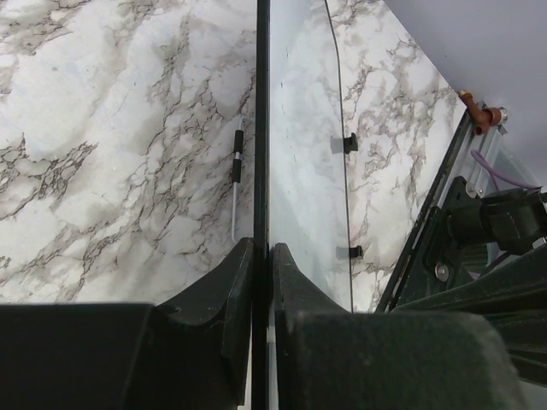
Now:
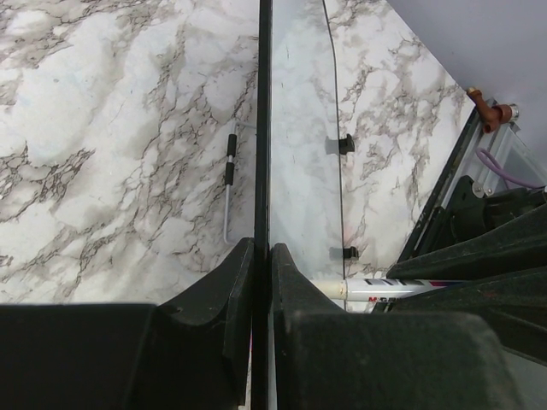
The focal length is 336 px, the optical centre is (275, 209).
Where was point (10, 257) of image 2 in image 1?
[8, 258]
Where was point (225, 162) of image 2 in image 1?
[231, 159]
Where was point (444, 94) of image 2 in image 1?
[439, 96]
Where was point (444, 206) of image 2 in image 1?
[439, 205]
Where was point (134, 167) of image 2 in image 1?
[139, 163]
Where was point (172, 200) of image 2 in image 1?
[178, 198]
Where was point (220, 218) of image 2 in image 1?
[228, 216]
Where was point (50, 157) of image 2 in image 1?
[50, 151]
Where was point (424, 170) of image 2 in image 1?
[421, 170]
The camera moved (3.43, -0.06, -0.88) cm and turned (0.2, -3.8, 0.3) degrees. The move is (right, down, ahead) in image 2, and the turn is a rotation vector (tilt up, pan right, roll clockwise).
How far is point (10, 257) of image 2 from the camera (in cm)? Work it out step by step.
In image 1: (8, 258)
Lens distortion: small
Corrected for the turn = (8, 258) rotated by (-0.2, 3.8, -0.3) degrees = (43, 258)
Disparity in x = 43 − 10 = 33 px
Pixels from centre = 43 − 275 = -232 px
Depth = (focal length × move right − pixels from centre × move ahead) ÷ disparity = (336 × 3.43 − (-232) × (-0.88)) ÷ 33 = (1152.48 − 204.16) ÷ 33 = 948.32 ÷ 33 = 28.7 cm
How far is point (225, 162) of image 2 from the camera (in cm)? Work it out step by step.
In image 1: (231, 159)
Lens distortion: small
Corrected for the turn = (231, 159) rotated by (-0.2, 3.8, -0.3) degrees = (253, 161)
Disparity in x = 253 − 225 = 28 px
Pixels from centre = 253 − 275 = -22 px
Depth = (focal length × move right − pixels from centre × move ahead) ÷ disparity = (336 × 3.43 − (-22) × (-0.88)) ÷ 28 = (1152.48 − 19.36) ÷ 28 = 1133.12 ÷ 28 = 40.5 cm
